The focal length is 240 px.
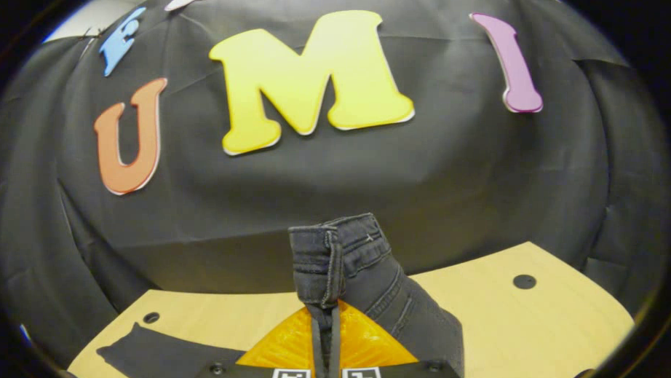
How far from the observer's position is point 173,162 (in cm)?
43.3

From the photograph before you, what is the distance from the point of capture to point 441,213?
46.9cm

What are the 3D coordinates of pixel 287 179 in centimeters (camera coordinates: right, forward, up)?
(-9.2, 44.6, 2.2)

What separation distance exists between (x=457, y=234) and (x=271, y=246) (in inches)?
16.99

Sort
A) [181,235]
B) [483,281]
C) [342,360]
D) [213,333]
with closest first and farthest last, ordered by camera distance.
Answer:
[342,360] → [213,333] → [483,281] → [181,235]

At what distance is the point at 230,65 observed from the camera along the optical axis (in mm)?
403

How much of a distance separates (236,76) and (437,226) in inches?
22.37

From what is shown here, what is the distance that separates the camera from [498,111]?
415 mm

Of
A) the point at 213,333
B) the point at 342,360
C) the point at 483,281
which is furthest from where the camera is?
the point at 483,281

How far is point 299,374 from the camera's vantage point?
2.21 inches

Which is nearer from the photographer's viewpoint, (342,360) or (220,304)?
(342,360)

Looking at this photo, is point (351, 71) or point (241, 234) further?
point (241, 234)

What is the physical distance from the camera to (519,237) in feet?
1.669

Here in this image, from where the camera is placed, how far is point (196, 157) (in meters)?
0.439

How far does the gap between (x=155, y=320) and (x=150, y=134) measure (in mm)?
557

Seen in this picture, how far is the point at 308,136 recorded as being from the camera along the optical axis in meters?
0.435

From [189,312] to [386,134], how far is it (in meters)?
0.670

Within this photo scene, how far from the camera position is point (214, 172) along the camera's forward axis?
1.463ft

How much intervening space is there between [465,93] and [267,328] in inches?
27.26

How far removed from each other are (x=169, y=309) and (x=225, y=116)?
590 millimetres

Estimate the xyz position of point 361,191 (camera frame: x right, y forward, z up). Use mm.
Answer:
(50, 447, -6)

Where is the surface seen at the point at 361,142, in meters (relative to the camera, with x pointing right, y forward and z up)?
(0.049, 0.433, 0.101)

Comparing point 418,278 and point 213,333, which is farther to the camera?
point 418,278
